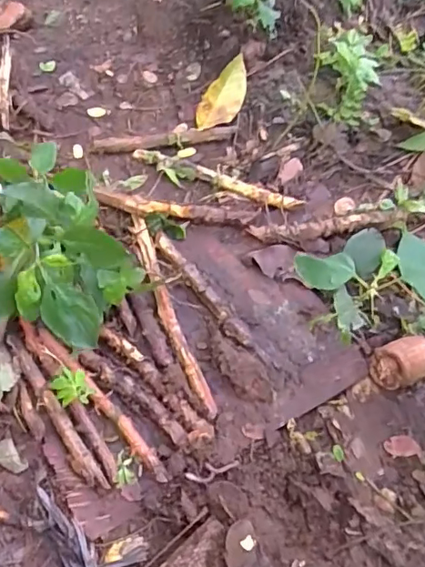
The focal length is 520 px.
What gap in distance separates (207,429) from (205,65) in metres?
0.635

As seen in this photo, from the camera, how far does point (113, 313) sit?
27.20 inches

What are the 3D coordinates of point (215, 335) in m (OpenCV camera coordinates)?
(0.003, 0.068, 0.670)

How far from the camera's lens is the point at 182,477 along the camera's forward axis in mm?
613

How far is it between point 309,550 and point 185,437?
19.1 cm

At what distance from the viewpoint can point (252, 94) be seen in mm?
877

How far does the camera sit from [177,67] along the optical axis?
0.946 metres

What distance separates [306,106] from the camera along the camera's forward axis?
0.809 meters

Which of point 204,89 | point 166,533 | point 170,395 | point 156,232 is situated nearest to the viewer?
point 166,533

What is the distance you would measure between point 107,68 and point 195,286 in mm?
503

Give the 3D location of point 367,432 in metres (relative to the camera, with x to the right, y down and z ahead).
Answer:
(0.194, 0.189, 0.658)

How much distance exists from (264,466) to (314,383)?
126mm

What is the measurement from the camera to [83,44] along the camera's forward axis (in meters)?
1.017

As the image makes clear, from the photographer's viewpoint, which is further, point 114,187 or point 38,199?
point 114,187

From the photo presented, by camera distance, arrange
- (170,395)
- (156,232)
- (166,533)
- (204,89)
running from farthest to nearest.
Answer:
1. (204,89)
2. (156,232)
3. (170,395)
4. (166,533)

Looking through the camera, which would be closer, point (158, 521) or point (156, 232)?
point (158, 521)

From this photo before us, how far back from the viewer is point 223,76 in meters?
0.880

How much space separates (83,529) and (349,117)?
0.698m

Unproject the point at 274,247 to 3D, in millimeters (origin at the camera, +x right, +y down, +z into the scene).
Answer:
(87, -51, 750)

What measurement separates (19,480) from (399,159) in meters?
0.692

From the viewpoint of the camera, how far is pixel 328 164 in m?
0.811

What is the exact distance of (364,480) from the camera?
62.2cm

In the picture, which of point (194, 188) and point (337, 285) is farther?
point (194, 188)
